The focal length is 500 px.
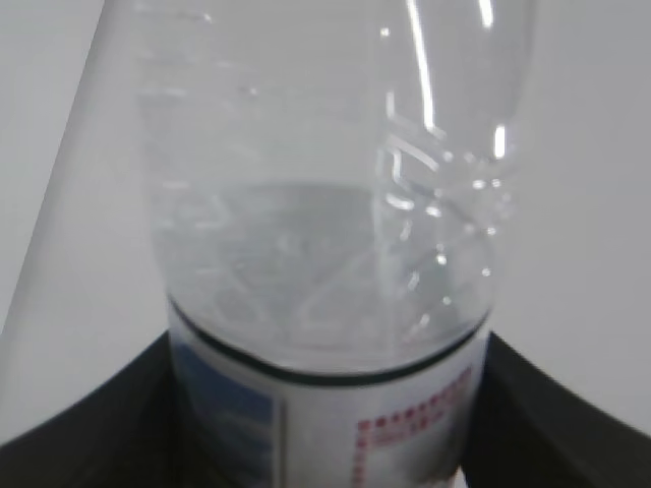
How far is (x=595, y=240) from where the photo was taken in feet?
0.97

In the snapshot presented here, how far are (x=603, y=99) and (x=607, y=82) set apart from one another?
0.035ft

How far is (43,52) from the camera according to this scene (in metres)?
0.39

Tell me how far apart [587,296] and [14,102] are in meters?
0.42

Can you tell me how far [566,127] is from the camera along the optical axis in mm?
313

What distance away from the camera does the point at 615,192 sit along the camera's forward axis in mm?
295

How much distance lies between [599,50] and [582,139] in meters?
0.06

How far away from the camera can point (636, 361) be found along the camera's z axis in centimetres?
27.3

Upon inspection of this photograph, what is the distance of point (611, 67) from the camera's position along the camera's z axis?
0.31m

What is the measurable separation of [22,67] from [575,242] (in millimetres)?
411

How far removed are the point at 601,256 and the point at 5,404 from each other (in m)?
0.41

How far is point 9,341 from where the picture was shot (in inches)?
14.46

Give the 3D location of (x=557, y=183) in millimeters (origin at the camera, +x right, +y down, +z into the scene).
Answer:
(141, -26, 309)

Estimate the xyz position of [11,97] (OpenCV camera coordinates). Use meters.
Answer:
(-0.242, -0.099, 0.386)

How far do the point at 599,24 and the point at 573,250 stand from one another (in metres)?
0.15

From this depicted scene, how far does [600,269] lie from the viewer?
11.44 inches

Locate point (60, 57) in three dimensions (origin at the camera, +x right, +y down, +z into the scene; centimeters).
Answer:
(-20.8, -13.1, 39.2)

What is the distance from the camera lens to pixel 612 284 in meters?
0.28
